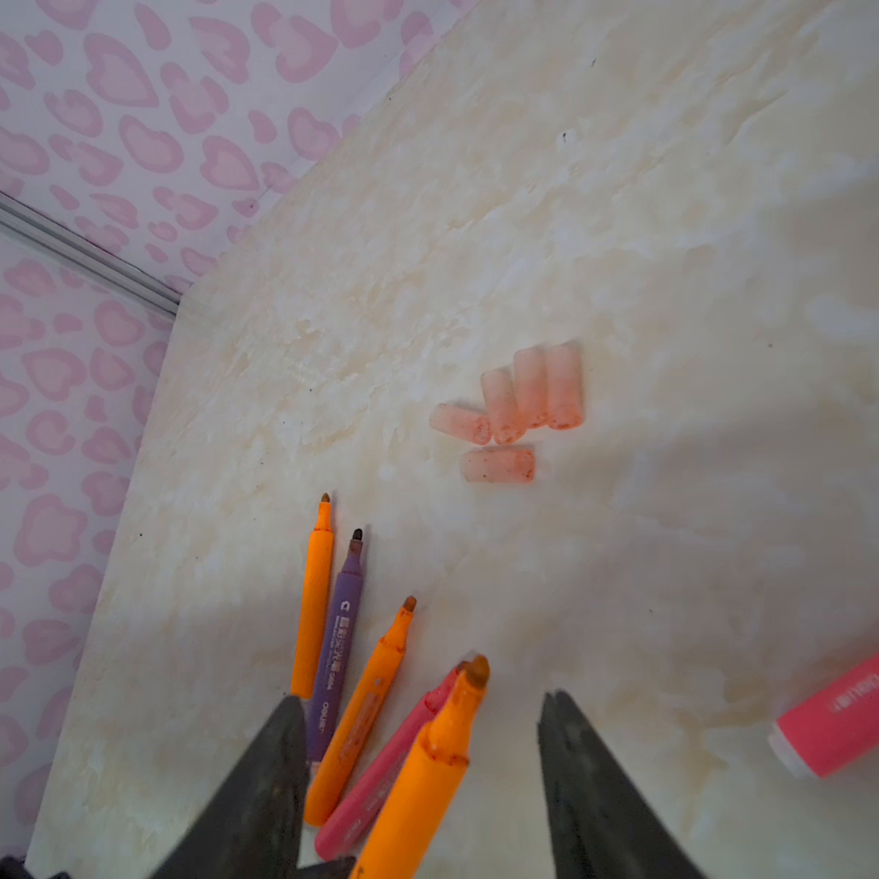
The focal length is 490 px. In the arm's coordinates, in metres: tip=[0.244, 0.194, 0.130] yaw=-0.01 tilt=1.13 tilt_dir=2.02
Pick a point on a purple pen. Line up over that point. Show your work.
Purple pen: pixel (343, 606)
Spot straight below the gripper: (653, 717)
Gap right in the image: about -0.159 m
Gap up in the image: about 0.053 m
Image right, in the arm's axes = (cos(yaw), sin(yaw)) = (cos(-0.01), sin(-0.01)) = (1.000, -0.010)
Image up, in the arm's axes = (-sin(yaw), cos(yaw)) = (0.010, 1.000)
Move = gap right * image right + gap up * image up = -0.159 * (1.000, -0.010) + 0.053 * (0.010, 1.000) = (-0.158, 0.055) m
New position = tip + move = (0.244, 0.194) + (-0.158, 0.055) = (0.086, 0.249) m
Distance to move = sqrt((-0.158)^2 + 0.055^2) = 0.167 m
Lined up already (within 0.02 m)? 0.167 >= 0.02, so no
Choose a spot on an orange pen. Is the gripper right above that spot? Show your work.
Orange pen: pixel (431, 776)
Spot straight below the gripper: (653, 717)
Gap right in the image: about -0.025 m
Gap up in the image: about -0.012 m
Image right, in the arm's axes = (cos(yaw), sin(yaw)) = (cos(-0.01), sin(-0.01)) = (1.000, -0.010)
Image up, in the arm's axes = (-sin(yaw), cos(yaw)) = (0.010, 1.000)
Move = gap right * image right + gap up * image up = -0.025 * (1.000, -0.010) + (-0.012) * (0.010, 1.000) = (-0.025, -0.012) m
New position = tip + move = (0.244, 0.194) + (-0.025, -0.012) = (0.219, 0.182) m
Distance to move = sqrt((-0.025)^2 + (-0.012)^2) = 0.028 m
Lined up (within 0.02 m)? 0.028 >= 0.02, so no
